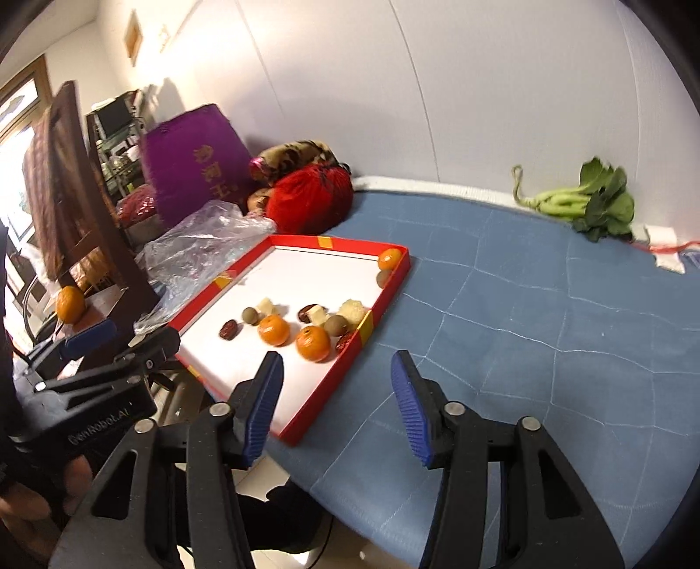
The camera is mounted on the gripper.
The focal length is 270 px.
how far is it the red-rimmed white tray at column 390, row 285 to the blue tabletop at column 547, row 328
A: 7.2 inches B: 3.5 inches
A
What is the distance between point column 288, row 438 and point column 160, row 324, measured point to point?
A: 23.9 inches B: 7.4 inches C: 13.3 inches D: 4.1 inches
C
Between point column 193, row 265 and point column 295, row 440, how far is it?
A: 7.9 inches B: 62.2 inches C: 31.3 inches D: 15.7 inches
D
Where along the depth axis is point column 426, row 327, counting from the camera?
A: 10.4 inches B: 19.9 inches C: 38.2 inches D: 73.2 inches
A
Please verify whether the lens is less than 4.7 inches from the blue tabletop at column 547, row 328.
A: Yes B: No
B
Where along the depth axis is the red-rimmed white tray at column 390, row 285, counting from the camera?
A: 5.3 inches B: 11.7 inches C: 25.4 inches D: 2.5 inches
B
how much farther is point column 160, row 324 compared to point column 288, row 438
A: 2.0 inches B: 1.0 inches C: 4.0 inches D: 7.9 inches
D
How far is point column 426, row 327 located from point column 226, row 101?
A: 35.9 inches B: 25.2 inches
A
